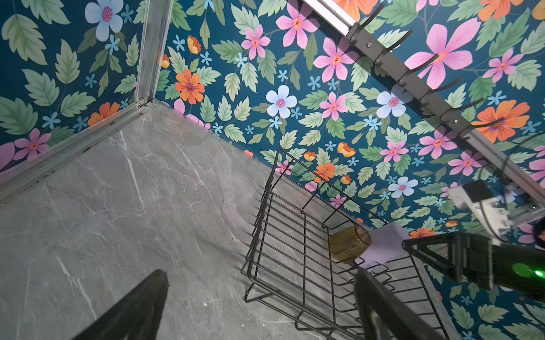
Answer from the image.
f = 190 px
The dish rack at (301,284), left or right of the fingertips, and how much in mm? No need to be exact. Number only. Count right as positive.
+91
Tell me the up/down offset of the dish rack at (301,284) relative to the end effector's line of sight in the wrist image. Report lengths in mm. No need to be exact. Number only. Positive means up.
-303
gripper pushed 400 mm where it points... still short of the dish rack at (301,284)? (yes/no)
no
